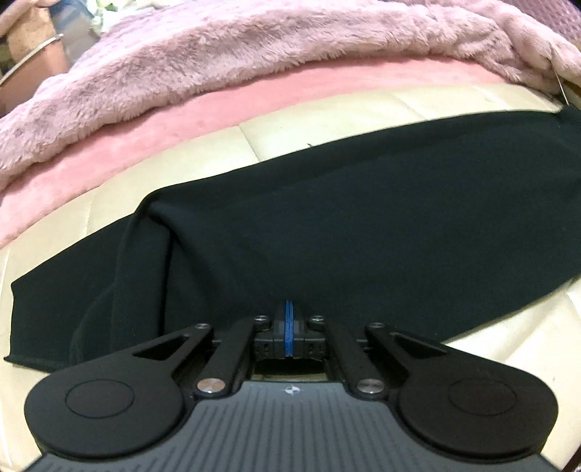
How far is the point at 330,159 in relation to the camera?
0.698ft

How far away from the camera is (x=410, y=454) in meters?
0.036

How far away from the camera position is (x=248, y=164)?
10.47 inches

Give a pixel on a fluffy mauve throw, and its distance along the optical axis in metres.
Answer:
(217, 47), 0.286 metres

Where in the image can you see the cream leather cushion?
(51, 233)

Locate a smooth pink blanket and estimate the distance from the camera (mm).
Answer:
[181,120], 313 mm

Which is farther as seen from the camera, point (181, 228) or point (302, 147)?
point (302, 147)

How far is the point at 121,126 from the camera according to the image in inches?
11.92

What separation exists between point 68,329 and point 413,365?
26.0 centimetres

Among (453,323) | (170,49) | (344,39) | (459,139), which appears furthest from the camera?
(344,39)

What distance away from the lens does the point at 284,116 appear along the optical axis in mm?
306

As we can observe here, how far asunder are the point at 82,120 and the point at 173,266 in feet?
0.954

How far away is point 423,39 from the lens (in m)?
0.339

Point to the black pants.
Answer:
(363, 203)

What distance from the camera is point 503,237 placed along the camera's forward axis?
171 mm

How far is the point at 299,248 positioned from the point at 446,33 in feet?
1.673

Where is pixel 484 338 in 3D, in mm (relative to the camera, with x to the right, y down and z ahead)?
(136, 69, 146)

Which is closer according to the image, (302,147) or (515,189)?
(515,189)

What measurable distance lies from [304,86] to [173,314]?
12.68 inches

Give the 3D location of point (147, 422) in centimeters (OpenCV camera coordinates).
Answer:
(-3.0, 3.8, 4.2)

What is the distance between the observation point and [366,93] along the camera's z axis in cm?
32.1
